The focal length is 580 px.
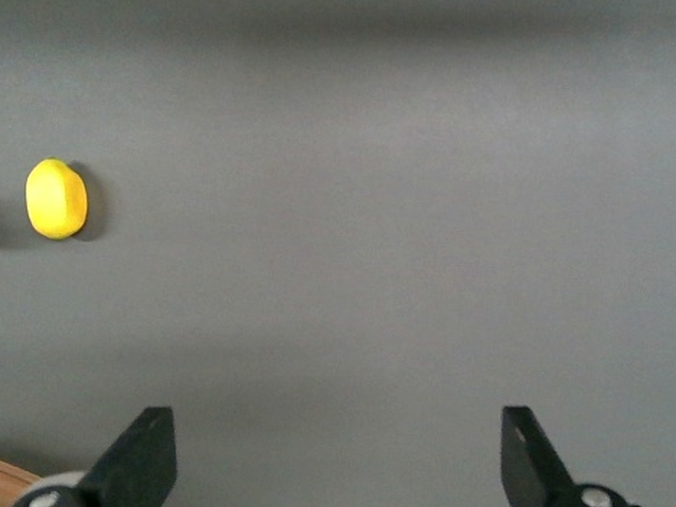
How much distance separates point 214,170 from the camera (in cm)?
58.4

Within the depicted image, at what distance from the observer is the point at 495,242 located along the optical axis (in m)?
0.586

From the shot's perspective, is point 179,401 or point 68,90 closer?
point 68,90

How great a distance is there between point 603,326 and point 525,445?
53.6 centimetres

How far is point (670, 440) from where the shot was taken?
62.0cm

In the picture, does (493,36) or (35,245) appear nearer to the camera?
(493,36)

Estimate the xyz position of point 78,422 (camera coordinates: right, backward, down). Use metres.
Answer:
(-0.275, -0.640, 0.179)

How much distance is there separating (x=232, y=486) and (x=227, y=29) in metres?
0.482

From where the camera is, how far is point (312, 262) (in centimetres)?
59.8

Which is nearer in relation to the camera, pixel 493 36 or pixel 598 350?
pixel 493 36

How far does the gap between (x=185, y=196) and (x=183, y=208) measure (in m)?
0.012

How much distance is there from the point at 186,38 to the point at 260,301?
0.275 meters

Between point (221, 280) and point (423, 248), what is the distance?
21.2 centimetres

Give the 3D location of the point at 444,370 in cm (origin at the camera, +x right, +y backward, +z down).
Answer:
(11.4, -61.4, 12.6)

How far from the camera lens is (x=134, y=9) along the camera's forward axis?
560 millimetres

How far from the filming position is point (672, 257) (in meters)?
0.581

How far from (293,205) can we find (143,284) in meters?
0.177

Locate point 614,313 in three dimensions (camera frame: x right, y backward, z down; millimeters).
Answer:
(291, -594, 63)

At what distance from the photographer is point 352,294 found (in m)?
0.602

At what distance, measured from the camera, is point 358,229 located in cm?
59.0

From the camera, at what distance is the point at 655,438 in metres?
0.620
